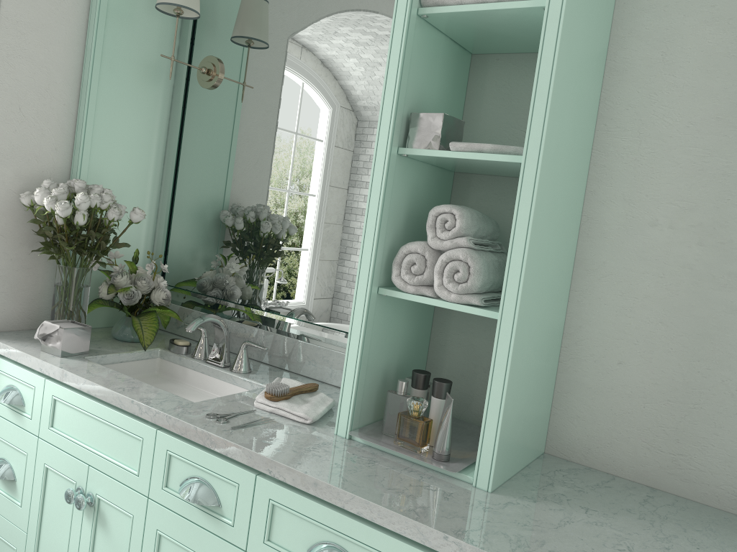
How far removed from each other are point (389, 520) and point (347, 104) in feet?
5.07

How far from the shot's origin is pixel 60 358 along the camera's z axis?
2284 millimetres

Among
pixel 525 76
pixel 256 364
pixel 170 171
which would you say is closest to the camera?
pixel 525 76

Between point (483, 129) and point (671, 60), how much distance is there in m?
0.59

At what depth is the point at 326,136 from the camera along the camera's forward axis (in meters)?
2.50

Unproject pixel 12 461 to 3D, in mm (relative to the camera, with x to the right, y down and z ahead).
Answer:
(-1301, 775, 2330)

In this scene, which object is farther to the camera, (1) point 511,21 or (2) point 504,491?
(1) point 511,21

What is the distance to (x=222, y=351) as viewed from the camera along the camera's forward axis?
2.48 meters

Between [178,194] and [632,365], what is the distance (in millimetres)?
2061

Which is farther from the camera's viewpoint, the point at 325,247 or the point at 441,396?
the point at 325,247

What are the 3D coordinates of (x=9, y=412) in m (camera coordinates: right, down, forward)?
(-1.32, 0.60, 2.34)

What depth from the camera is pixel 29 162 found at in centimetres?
253

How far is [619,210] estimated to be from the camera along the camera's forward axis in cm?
190

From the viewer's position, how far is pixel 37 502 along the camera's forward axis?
7.29ft

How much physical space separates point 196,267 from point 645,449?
194 cm

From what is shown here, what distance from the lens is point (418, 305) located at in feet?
6.94

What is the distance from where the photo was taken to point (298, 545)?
1607 millimetres

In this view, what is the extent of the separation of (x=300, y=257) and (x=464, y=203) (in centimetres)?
73

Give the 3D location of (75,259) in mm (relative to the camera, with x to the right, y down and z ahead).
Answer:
(-1177, 40, 2560)

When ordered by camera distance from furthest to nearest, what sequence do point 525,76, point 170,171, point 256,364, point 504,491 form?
point 170,171, point 256,364, point 525,76, point 504,491

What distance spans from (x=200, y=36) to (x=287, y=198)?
36.8 inches

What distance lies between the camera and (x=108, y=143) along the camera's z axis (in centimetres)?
274
